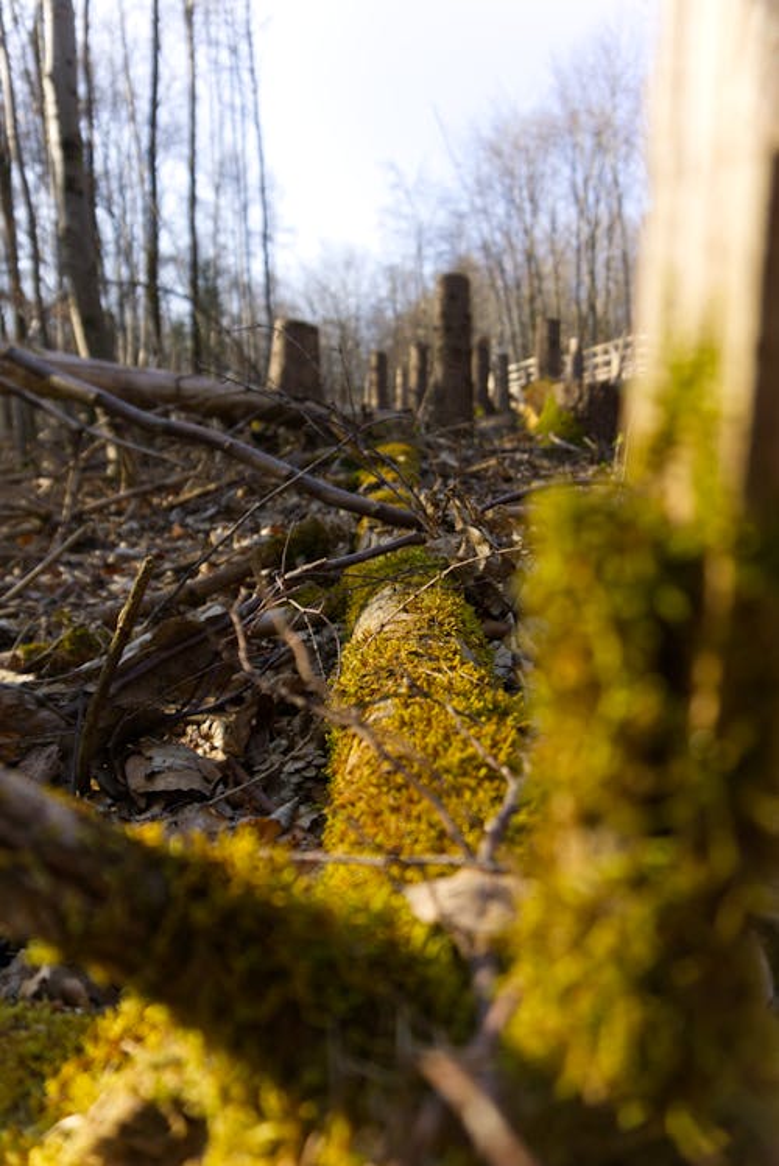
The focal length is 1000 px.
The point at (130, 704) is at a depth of 1.152 m.
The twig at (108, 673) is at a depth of 1.054 m.
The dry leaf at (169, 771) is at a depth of 1.083 m.
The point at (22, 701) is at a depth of 1.129 m.
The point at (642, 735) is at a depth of 0.580 m.
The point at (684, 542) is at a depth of 0.575 m.
